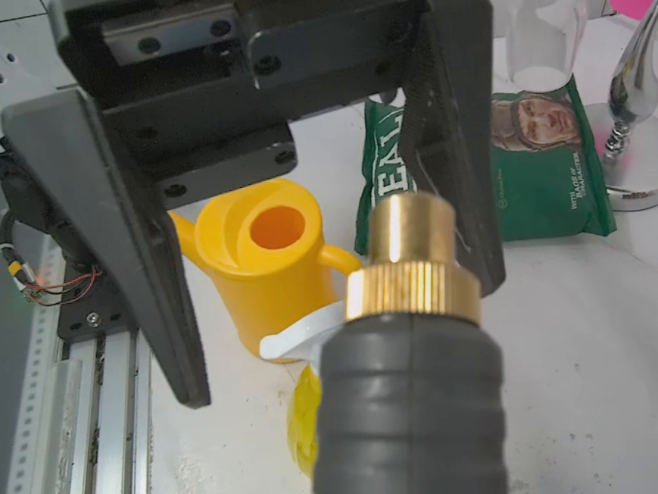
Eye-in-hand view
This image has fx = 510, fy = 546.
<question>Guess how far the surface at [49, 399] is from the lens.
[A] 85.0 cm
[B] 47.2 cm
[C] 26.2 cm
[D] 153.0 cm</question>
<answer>[B] 47.2 cm</answer>
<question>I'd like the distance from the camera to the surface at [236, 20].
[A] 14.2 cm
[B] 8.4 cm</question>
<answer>[A] 14.2 cm</answer>
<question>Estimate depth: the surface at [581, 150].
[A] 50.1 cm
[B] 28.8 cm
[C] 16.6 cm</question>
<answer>[A] 50.1 cm</answer>
